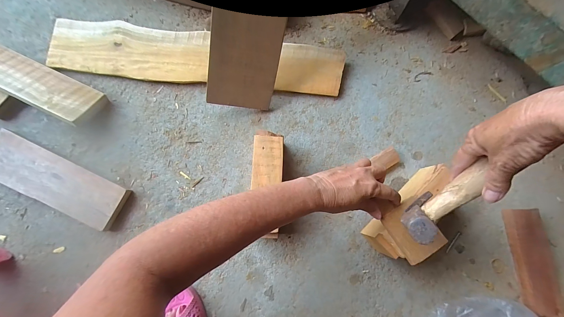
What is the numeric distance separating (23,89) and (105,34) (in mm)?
183

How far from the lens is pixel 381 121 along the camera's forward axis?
0.505 metres

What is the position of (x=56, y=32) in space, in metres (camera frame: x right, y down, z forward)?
(-0.479, -0.266, 0.509)

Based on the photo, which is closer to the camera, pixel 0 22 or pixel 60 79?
pixel 60 79

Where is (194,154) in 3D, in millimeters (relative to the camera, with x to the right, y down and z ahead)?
(-176, -8, 480)

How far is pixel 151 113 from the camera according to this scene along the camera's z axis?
0.498 m

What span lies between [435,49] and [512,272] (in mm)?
478

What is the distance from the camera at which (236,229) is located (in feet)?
0.786

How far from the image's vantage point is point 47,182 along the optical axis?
1.468ft

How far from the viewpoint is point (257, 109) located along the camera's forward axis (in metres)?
0.491

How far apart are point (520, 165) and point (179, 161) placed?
0.496m

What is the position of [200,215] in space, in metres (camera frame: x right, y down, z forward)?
(-0.080, 0.055, 0.234)

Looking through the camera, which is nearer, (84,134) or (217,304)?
(217,304)

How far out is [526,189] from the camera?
0.479 m

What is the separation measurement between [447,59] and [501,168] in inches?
16.13

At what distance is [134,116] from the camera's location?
0.493m

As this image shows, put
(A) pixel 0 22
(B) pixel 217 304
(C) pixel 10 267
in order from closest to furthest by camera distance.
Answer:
(B) pixel 217 304 → (C) pixel 10 267 → (A) pixel 0 22

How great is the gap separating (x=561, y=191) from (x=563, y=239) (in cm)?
9.4

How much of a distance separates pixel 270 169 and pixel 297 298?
240mm

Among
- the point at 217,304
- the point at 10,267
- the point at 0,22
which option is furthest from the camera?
the point at 0,22

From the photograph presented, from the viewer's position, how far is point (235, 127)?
49.3 cm

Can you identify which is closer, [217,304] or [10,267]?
[217,304]

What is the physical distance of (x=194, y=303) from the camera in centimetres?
40.0
